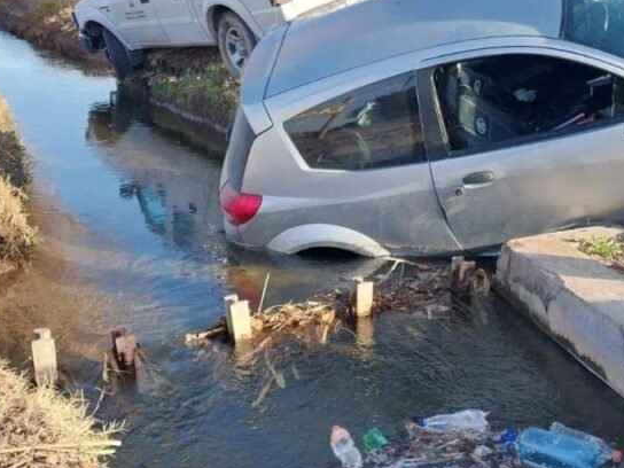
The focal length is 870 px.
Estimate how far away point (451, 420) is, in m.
4.551
